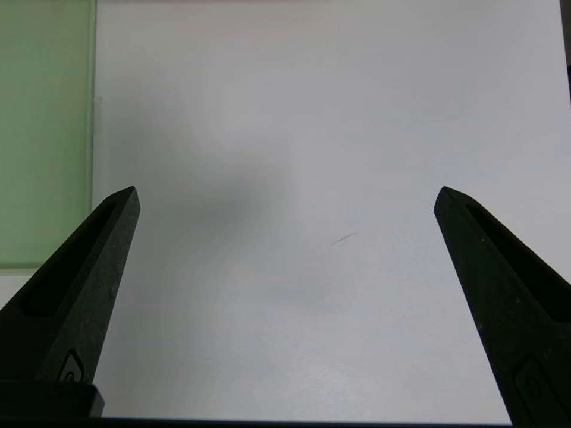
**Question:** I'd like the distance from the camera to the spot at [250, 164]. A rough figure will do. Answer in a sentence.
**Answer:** Its depth is about 0.31 m.

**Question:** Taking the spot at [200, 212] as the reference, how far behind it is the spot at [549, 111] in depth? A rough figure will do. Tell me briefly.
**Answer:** Something like 0.05 m.

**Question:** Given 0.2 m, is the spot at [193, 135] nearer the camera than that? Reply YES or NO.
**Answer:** NO.

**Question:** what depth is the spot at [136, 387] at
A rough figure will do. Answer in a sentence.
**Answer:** It's about 0.28 m away.

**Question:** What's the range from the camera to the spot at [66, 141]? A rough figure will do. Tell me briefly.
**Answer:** Approximately 0.30 m.

